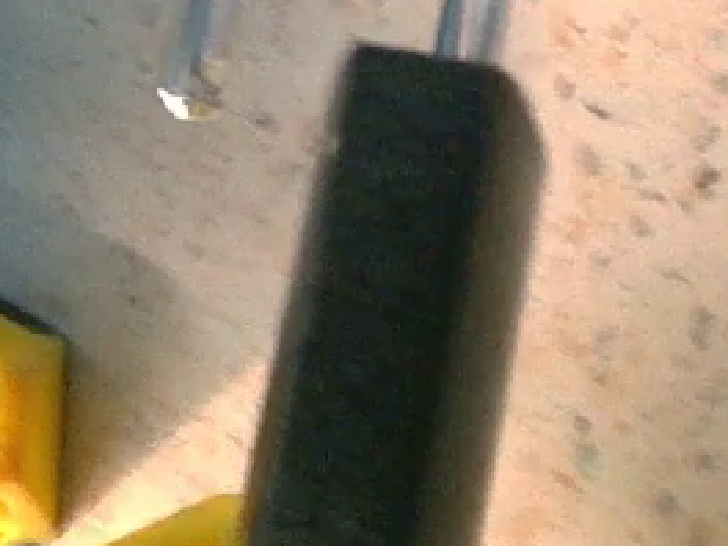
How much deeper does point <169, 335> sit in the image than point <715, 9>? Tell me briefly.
Point <169, 335> is farther by 2.2 in.

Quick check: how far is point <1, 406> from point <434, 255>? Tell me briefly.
Close to 4.8 in.

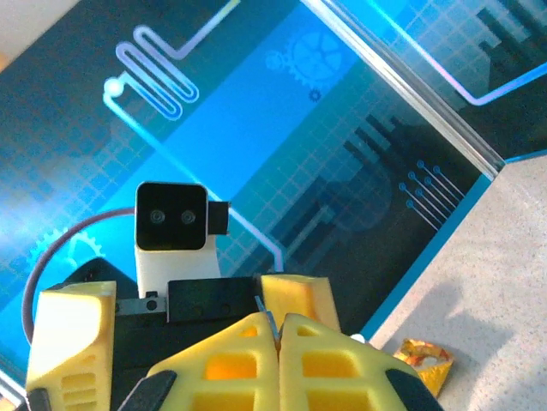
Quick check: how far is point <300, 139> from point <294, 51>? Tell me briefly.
Close to 8.3 in.

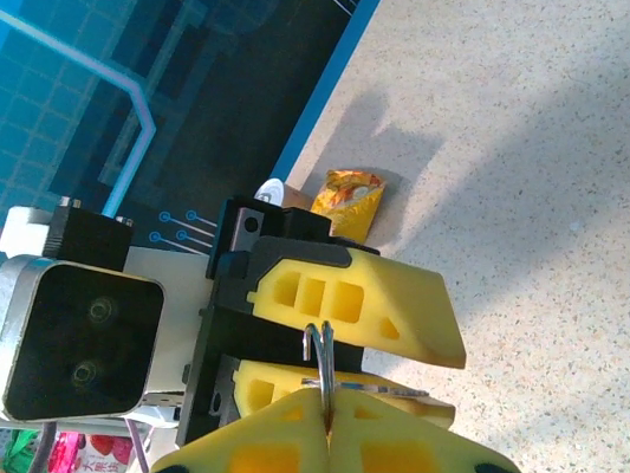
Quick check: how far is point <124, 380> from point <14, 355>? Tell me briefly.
Close to 1.4 in.

